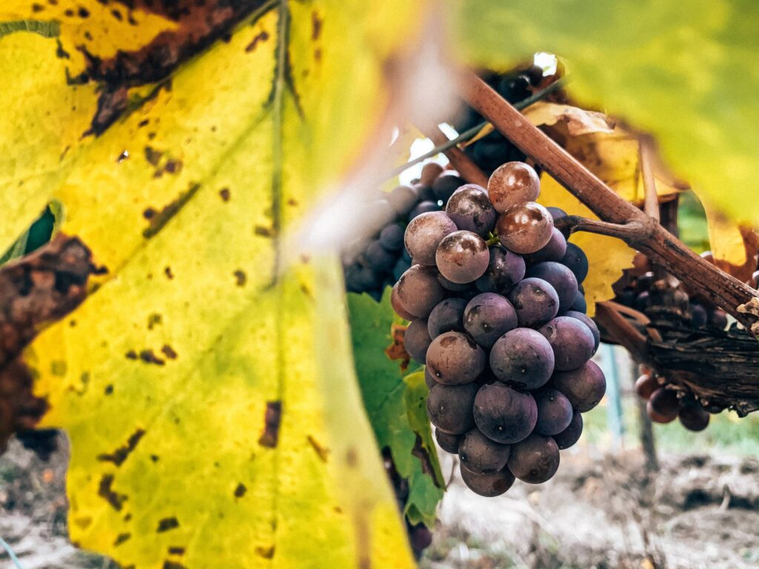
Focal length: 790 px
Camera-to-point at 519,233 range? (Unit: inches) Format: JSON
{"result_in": 7.2}
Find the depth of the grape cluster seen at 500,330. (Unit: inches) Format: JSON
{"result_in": 7.4}
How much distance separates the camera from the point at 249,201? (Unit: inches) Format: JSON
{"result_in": 4.9}
